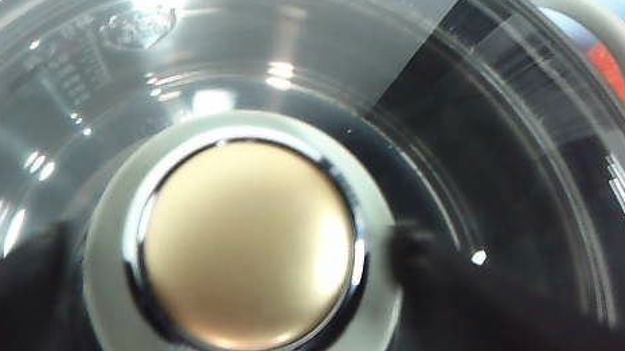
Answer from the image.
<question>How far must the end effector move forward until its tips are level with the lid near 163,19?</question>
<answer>Approx. 10.5 cm.</answer>
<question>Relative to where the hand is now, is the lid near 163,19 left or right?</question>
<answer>Confirmed: left.</answer>
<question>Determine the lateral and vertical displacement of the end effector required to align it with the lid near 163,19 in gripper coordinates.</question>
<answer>You'd move 2.5 cm left and 2.7 cm up.</answer>
